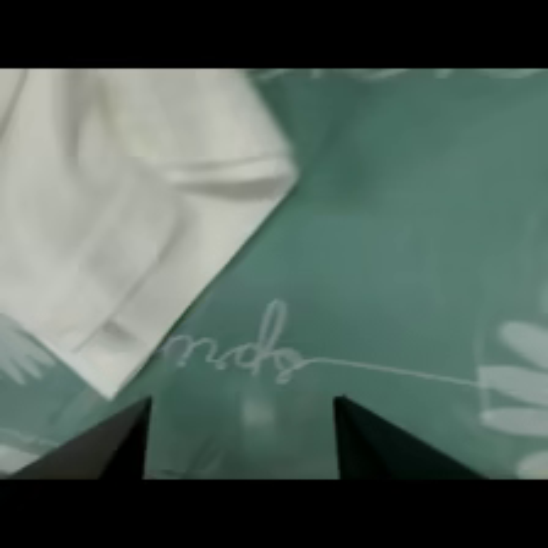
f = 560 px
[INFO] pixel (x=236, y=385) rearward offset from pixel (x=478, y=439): 41 mm.
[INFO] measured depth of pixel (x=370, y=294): 209 mm.
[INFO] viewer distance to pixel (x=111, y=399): 311 mm.
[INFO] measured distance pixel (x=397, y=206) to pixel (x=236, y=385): 121 mm.
